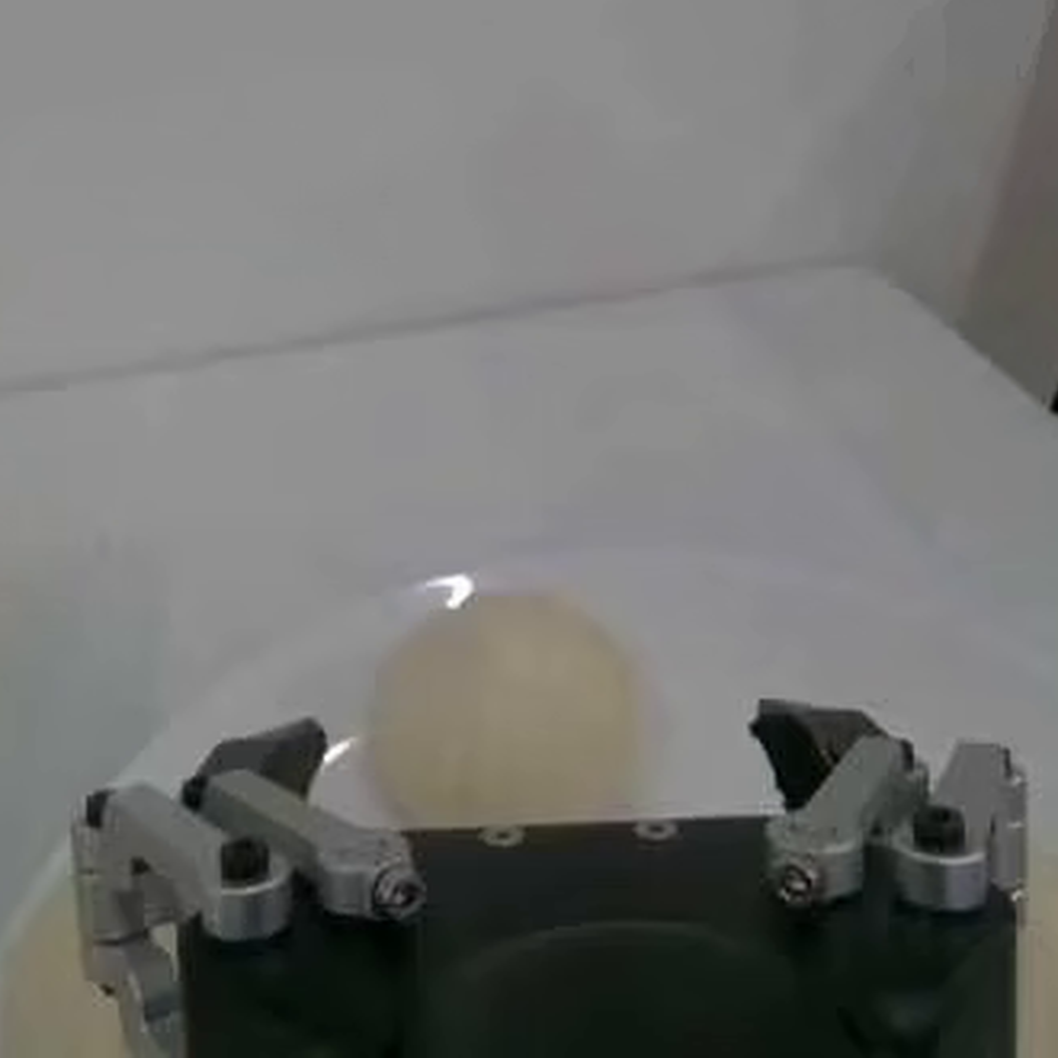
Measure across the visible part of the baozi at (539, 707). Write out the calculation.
Physical size ≈ 9.0 cm
Edge pixels: (366, 713), (641, 704)
Size in pixels = √((641 - 366)² + (713 - 704)²) = 275 px
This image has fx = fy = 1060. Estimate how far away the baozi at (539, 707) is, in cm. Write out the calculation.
Distance from the camera = focal length · physical size / size in pixels = 1060 · 9.0 / 275 = 34.7 cm
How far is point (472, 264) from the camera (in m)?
0.602
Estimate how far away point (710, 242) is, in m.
0.624
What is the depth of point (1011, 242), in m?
0.666
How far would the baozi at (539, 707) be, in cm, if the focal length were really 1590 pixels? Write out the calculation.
Distance from the camera = focal length · physical size / size in pixels = 1590 · 9.0 / 275 = 52.0 cm
